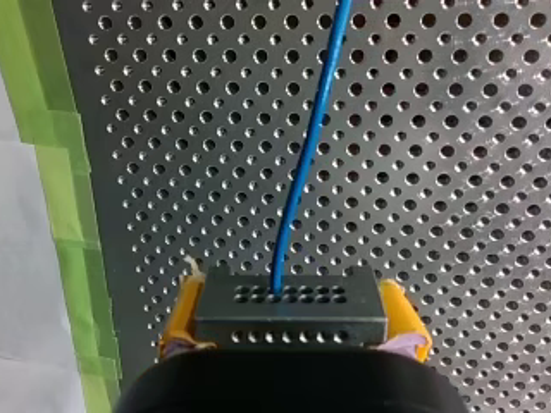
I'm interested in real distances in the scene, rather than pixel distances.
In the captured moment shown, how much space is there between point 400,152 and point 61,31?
0.236 meters

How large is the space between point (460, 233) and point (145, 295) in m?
0.258

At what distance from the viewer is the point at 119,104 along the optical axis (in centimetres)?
36.2

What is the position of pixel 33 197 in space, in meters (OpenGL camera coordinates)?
(-0.190, 0.007, -0.411)

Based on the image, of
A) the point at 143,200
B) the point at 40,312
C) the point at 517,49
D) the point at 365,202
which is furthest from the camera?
the point at 40,312

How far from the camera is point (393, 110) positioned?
1.089ft

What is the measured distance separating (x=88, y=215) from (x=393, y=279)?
24.2cm

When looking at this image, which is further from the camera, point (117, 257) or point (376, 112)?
point (117, 257)

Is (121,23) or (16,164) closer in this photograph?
(121,23)

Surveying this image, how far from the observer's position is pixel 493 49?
0.306m

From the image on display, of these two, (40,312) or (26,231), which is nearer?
(26,231)

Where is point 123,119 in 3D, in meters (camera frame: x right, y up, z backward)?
(-0.107, 0.061, -0.368)

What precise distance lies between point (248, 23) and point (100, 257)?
8.90 inches

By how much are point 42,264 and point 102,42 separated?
0.668ft

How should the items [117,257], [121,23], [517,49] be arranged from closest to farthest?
[517,49] < [121,23] < [117,257]

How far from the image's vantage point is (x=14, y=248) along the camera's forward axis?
0.442 meters

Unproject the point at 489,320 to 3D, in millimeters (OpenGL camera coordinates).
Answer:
(164, -88, -394)

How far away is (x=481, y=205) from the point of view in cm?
35.2

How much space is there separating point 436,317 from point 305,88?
205 millimetres

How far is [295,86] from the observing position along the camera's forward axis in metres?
0.340

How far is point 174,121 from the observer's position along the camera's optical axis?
0.361 meters

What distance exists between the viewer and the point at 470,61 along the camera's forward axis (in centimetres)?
31.1

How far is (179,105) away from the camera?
355 millimetres
